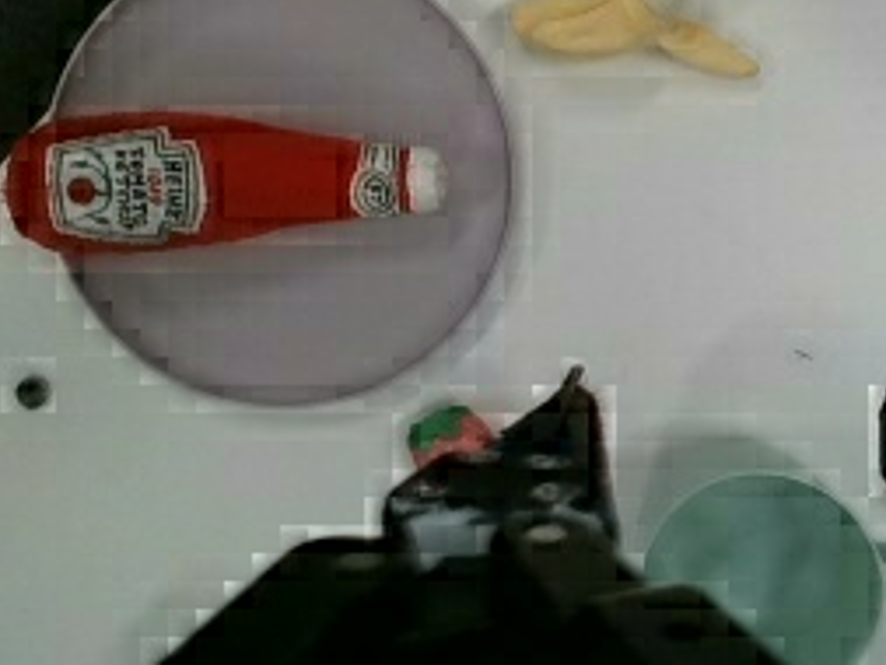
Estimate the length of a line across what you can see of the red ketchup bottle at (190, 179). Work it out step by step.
Actual size ≈ 21.0 cm
Opposite edges: (4, 188), (442, 168)
Size in pixels = sqrt((442 - 4)^2 + (188 - 168)^2) = 438 px
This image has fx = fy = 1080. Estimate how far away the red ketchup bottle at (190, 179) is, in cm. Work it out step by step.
Distance = focal length * actual size / size in pixels = 1080 * 21.0 / 438 = 51.8 cm
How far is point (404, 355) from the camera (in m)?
0.589
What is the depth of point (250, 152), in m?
0.530
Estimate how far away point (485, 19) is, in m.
0.600
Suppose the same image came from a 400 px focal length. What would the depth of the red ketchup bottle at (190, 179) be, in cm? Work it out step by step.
Distance = focal length * actual size / size in pixels = 400 * 21.0 / 438 = 19.2 cm
